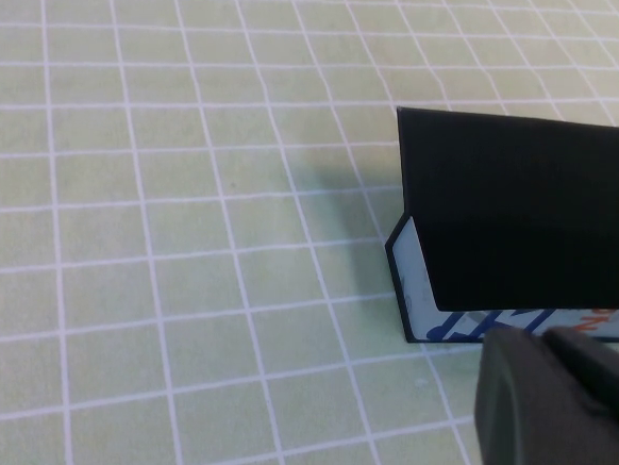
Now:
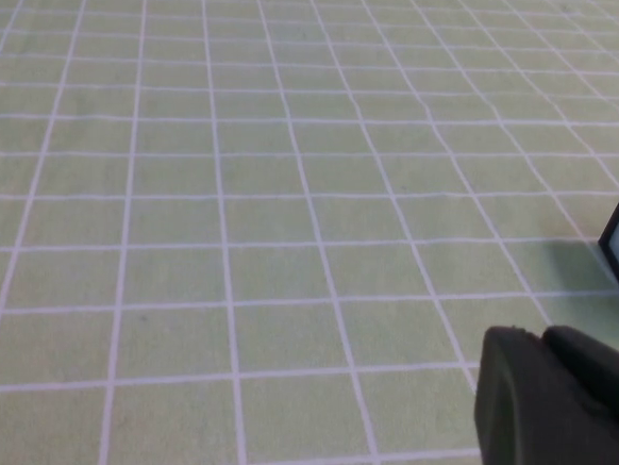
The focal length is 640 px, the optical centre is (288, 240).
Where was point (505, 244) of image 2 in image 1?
[315, 248]
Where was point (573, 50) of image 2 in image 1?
[416, 3]
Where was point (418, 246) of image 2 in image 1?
[239, 255]
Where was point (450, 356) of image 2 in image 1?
[253, 370]
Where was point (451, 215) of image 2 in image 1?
[273, 219]
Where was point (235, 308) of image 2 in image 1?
[67, 336]
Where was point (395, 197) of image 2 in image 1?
[224, 199]
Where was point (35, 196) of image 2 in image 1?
out of view
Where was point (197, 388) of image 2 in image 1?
[32, 423]
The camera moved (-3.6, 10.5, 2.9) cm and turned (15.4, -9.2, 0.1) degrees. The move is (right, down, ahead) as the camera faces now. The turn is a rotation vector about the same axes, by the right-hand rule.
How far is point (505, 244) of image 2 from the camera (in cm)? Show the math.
Same point in image 1: (315, 248)
Lens distortion: small
Corrected for the turn = (315, 248) rotated by (-15.4, 9.2, -0.1) degrees = (424, 427)
Shift in y = 427 - 244 = 183 px
Pixels from centre = 427 - 240 = 187 px
Depth = (focal length * move down - pixels from centre * move ahead) / shift = (640 * 10.5 - 187 * 2.9) / 183 = (6720 - 542.3) / 183 = 6177.7 / 183 = 33.8 cm
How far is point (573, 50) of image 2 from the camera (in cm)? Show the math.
Same point in image 1: (416, 3)
Lens distortion: small
Corrected for the turn = (416, 3) rotated by (-15.4, 9.2, -0.1) degrees = (516, 179)
Shift in y = 179 - 50 = 129 px
Pixels from centre = 179 - 240 = -61 px
Depth = (focal length * move down - pixels from centre * move ahead) / shift = (640 * 10.5 - (-61) * 2.9) / 129 = (6720 - (-176.9)) / 129 = 6896.9 / 129 = 53.5 cm
